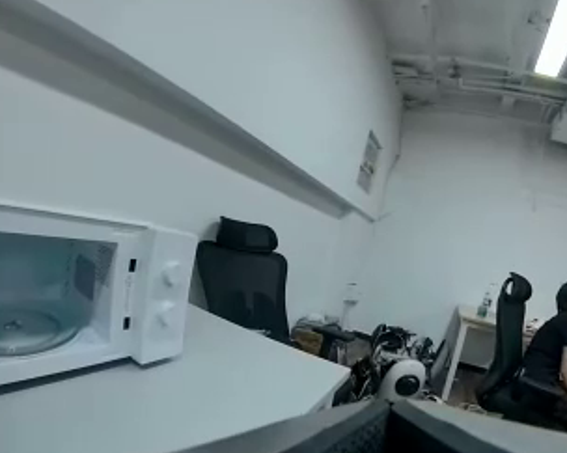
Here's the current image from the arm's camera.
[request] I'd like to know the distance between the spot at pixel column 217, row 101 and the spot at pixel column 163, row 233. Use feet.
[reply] 2.9
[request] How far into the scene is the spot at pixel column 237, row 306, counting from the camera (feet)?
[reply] 4.5
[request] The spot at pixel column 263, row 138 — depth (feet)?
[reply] 4.9
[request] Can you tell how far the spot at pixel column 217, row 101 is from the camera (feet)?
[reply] 4.0
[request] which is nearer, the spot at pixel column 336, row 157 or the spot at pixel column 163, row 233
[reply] spot at pixel column 163, row 233
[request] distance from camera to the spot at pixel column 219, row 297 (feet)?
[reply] 4.4
